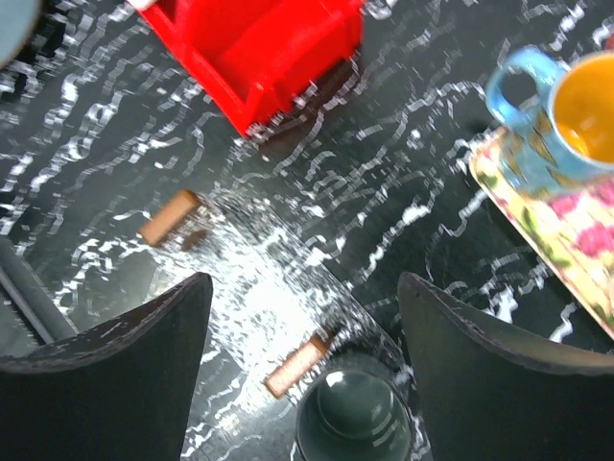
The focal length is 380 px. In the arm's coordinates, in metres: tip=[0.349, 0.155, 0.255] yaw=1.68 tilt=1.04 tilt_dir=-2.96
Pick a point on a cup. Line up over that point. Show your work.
Cup: pixel (557, 143)
Where the gripper would land: (338, 292)
Gap right in the image ≈ 0.165 m
Gap up in the image ≈ 0.102 m
Image right, in the arm's axes = (cos(yaw), sin(yaw)) = (cos(1.68), sin(1.68)) = (-0.109, 0.994)
Image up, in the arm's axes = (-sin(yaw), cos(yaw)) = (-0.994, -0.109)
Move = gap right × image right + gap up × image up = 0.165 × (-0.109, 0.994) + 0.102 × (-0.994, -0.109) = (-0.119, 0.153) m
New position = tip + move = (0.349, 0.155) + (-0.119, 0.153) = (0.230, 0.308) m
Distance to move = √((-0.119)² + 0.153²) = 0.194 m
Lined up to begin with (within 0.02 m)? 0.194 ≥ 0.02, so no
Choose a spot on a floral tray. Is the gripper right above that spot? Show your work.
Floral tray: pixel (568, 230)
Where the gripper would land: (338, 292)
Gap right in the image ≈ 0.224 m
Gap up in the image ≈ 0.057 m
Image right, in the arm's axes = (cos(yaw), sin(yaw)) = (cos(1.68), sin(1.68)) = (-0.109, 0.994)
Image up, in the arm's axes = (-sin(yaw), cos(yaw)) = (-0.994, -0.109)
Move = gap right × image right + gap up × image up = 0.224 × (-0.109, 0.994) + 0.057 × (-0.994, -0.109) = (-0.081, 0.216) m
New position = tip + move = (0.349, 0.155) + (-0.081, 0.216) = (0.268, 0.371) m
Distance to move = √((-0.081)² + 0.216²) = 0.231 m
Lined up (within 0.02 m)? 0.231 ≥ 0.02, so no
